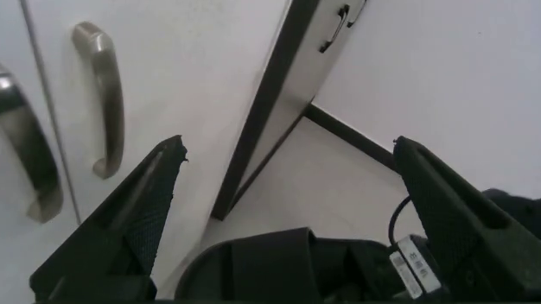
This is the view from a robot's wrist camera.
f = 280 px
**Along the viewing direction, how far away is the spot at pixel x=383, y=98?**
~4.6 feet.

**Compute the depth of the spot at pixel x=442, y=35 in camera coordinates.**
~3.9 feet.

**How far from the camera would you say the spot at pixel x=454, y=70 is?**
~4.1 feet.

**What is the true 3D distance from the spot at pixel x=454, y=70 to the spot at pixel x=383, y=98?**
~1.0 feet.

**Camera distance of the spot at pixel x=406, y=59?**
~4.2 feet.

